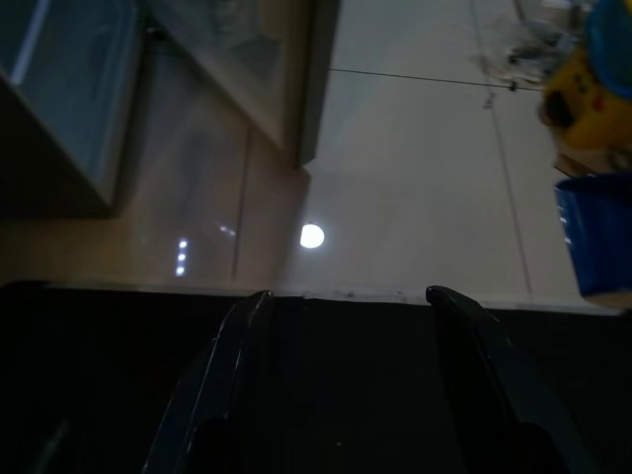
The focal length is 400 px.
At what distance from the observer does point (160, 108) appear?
812mm

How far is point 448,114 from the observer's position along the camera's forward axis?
87.9 cm

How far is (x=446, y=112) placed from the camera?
2.890ft

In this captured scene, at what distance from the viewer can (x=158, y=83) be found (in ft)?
2.731

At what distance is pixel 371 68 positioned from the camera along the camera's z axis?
0.899 metres

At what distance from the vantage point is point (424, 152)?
838mm

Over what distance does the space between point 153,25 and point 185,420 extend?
97.3 cm

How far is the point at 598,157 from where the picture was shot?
87.3cm

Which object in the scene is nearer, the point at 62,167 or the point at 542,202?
the point at 62,167

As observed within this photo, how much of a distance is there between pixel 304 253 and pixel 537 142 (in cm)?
58.2

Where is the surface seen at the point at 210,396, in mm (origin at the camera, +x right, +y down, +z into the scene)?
(-18, 28, 69)

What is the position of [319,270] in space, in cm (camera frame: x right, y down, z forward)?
(0.6, 6.7, 70.0)

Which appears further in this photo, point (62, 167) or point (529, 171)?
point (529, 171)

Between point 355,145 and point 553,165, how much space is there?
434 millimetres

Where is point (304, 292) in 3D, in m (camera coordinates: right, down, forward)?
(-0.019, 0.103, 0.677)

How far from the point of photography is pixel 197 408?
67 mm

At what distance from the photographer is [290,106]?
599mm

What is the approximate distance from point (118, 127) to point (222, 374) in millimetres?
755

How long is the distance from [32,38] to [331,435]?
2.089ft

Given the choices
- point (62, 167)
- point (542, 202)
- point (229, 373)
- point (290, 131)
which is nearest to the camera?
point (229, 373)

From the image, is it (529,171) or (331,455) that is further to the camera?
(529,171)

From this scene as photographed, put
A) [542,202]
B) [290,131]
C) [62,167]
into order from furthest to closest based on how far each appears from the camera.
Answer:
[542,202] → [290,131] → [62,167]

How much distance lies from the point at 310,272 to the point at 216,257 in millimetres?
164
